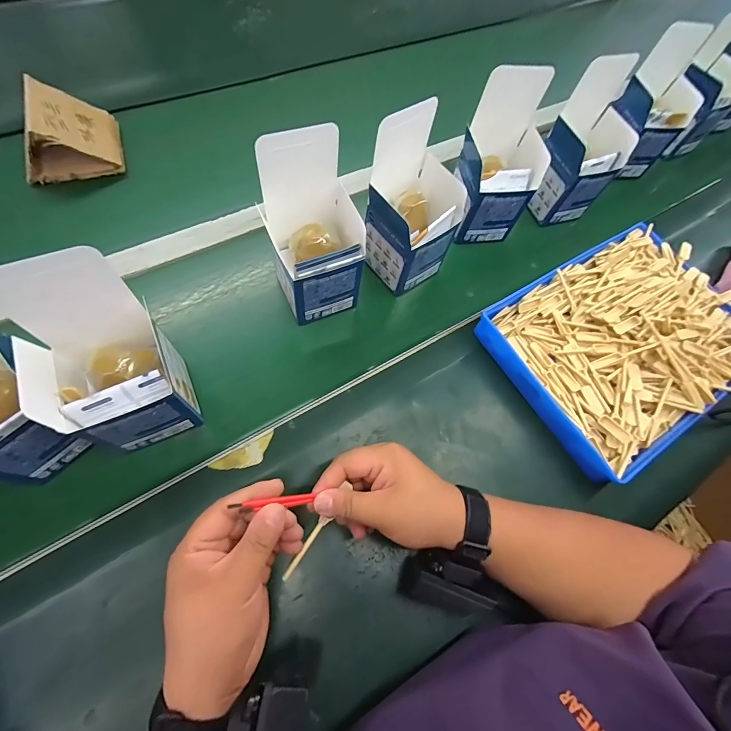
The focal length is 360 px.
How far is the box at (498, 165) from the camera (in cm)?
46.6
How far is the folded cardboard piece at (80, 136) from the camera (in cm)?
47.1
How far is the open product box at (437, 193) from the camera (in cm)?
41.8
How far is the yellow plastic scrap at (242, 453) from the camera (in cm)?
37.8
